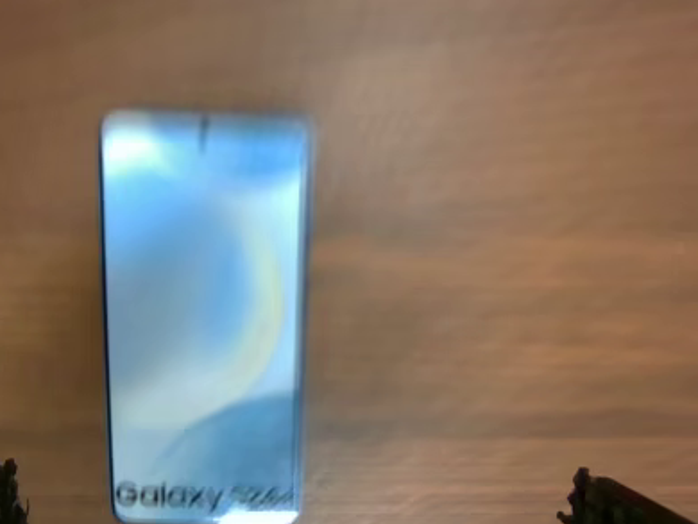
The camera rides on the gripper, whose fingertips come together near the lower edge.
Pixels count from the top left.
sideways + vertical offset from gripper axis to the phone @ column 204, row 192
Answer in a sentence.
Move the gripper 3.4 centimeters to the left and 1.2 centimeters up.
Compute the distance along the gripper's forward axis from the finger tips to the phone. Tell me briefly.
The phone is 13.6 centimeters ahead.
